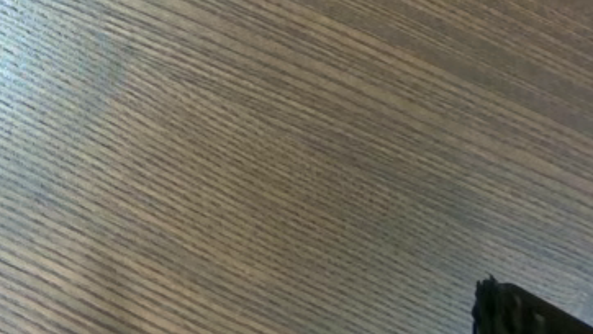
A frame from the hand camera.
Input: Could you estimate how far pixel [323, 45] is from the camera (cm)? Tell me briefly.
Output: Roughly 16.5 cm from the viewpoint.
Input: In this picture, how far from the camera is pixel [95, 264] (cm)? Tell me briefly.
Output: Its depth is about 14.9 cm.
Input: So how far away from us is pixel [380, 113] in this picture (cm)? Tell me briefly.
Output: Estimated at 17.0 cm.
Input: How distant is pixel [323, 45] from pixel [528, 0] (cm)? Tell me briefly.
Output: Around 7.3 cm, point to point.
